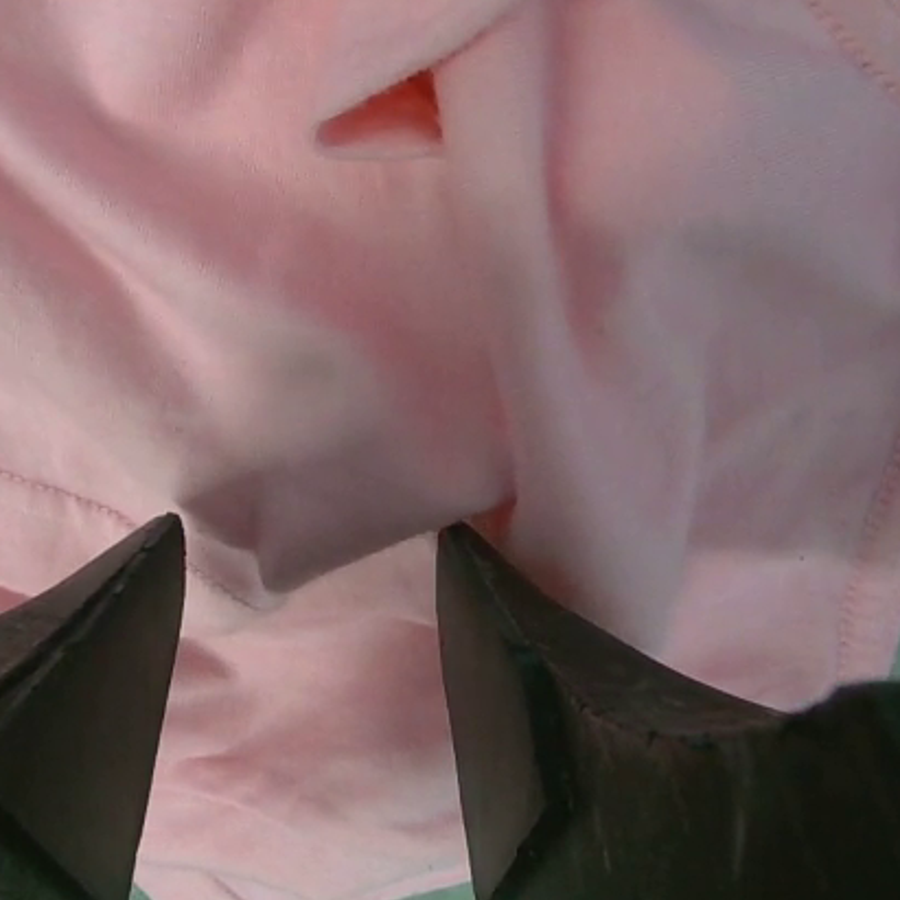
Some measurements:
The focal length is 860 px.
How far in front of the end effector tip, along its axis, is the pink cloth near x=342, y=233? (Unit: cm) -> 2.8
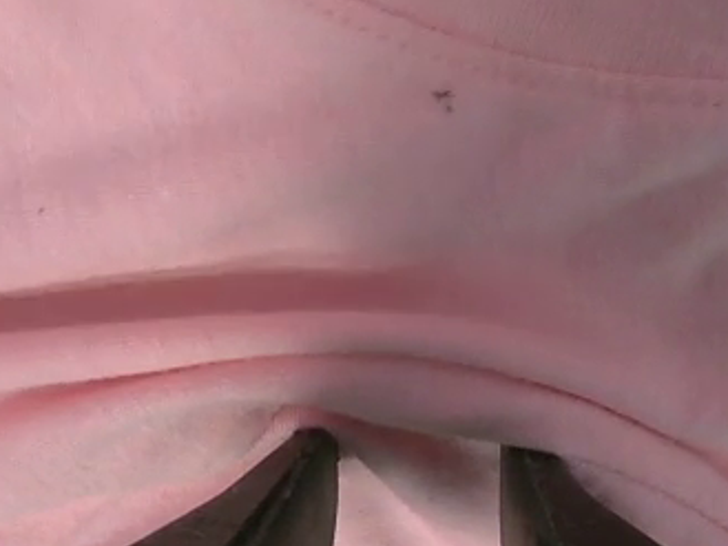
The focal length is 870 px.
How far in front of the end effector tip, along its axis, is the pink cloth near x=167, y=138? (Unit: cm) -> 0.8
